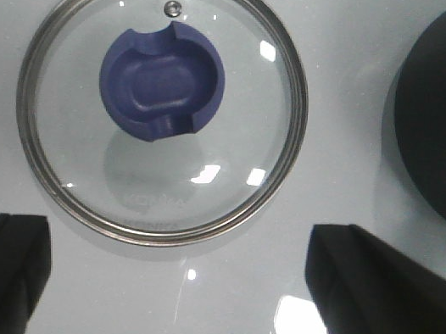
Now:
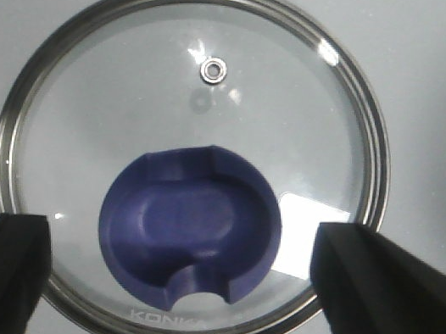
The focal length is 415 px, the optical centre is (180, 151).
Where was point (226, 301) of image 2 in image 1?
[194, 131]
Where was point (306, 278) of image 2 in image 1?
[264, 177]
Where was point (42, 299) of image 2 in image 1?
[52, 211]
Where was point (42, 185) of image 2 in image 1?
[54, 115]
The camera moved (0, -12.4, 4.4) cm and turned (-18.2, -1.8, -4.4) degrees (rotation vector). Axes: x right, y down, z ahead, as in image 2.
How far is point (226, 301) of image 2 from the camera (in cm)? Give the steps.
Same point in image 1: (194, 131)
Lens distortion: small
With the camera's turn undone = (194, 131) rotated by (18.2, 1.8, 4.4) degrees = (216, -6)
Parallax in y = -6 - 301 = -307 px
Pixels from centre = -6 - 151 = -157 px
Depth = (focal length × move down - pixels from centre × move ahead) / parallax = (415 × (-12.4) - (-157) × 4.4) / (-307) = (-5146 - (-690.8)) / (-307) = -4455.2 / (-307) = 14.5 cm
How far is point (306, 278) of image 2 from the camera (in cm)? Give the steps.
Same point in image 1: (264, 177)
Lens distortion: small
With the camera's turn undone = (264, 177) rotated by (18.2, 1.8, 4.4) degrees = (283, 50)
Parallax in y = 50 - 278 = -228 px
Pixels from centre = 50 - 151 = -101 px
Depth = (focal length × move down - pixels from centre × move ahead) / parallax = (415 × (-12.4) - (-101) × 4.4) / (-228) = (-5146 - (-444.4)) / (-228) = -4701.6 / (-228) = 20.6 cm
